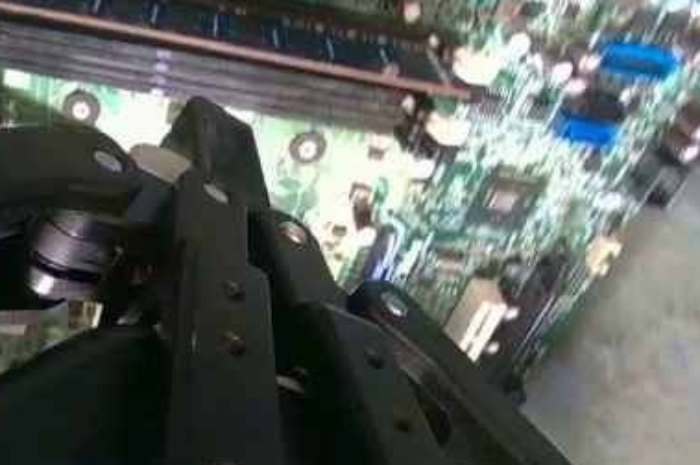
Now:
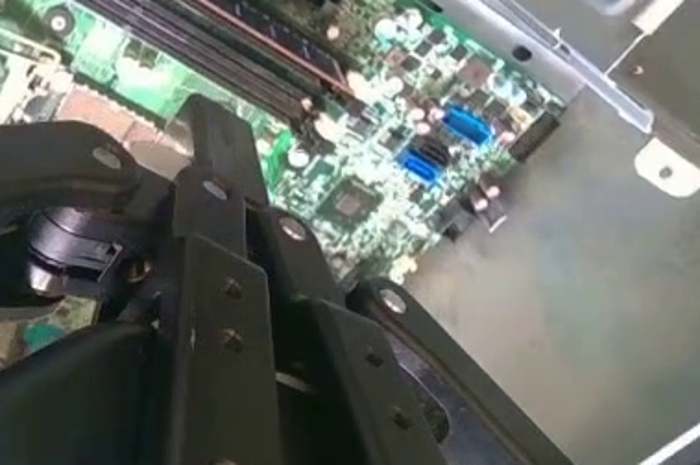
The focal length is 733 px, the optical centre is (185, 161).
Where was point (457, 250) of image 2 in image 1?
[671, 215]
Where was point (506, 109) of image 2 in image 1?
[690, 22]
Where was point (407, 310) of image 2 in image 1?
on the gripper
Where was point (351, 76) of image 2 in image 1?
[455, 55]
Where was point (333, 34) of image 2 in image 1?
[413, 12]
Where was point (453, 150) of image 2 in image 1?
[626, 95]
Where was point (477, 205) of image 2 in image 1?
[684, 155]
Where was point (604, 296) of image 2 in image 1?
out of view
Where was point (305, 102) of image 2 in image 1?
[406, 103]
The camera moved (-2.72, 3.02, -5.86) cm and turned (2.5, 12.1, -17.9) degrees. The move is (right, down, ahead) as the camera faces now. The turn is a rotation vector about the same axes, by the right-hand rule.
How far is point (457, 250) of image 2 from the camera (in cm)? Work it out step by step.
Match in image 1: (671, 215)
Lens distortion: small
Without the rotation = (671, 215) rotated by (-2.5, -12.1, 17.9) degrees = (438, 350)
Shift in y = 350 - 250 = 100 px
Pixels from centre = 350 - 161 = 189 px
Depth = (focal length · move down - pixels from centre · move ahead) / shift = (733 · 3.02 - 189 · (-5.86)) / 100 = (2213.66 - (-1107.54)) / 100 = 3321.2 / 100 = 33.2 cm
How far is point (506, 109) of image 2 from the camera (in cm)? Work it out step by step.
Match in image 1: (690, 22)
Lens distortion: too large to triangulate
Estimated depth ≈ 29.9 cm
